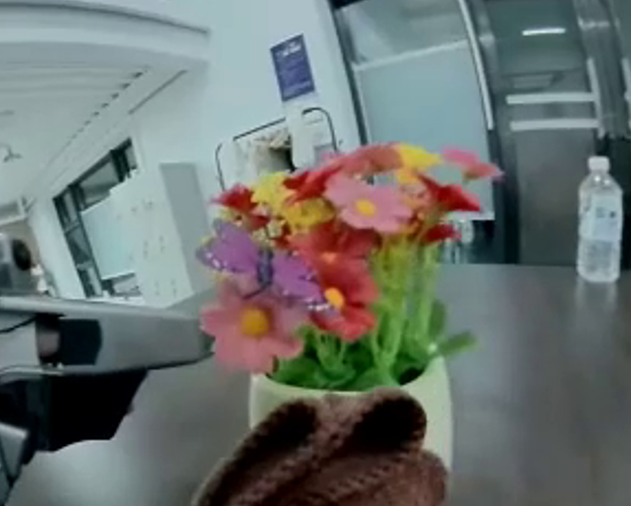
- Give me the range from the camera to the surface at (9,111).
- 8.1 feet
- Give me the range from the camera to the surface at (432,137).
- 8.4 feet
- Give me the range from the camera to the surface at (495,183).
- 7.8 feet
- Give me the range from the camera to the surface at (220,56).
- 9.1 feet
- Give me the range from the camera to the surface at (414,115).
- 8.4 feet
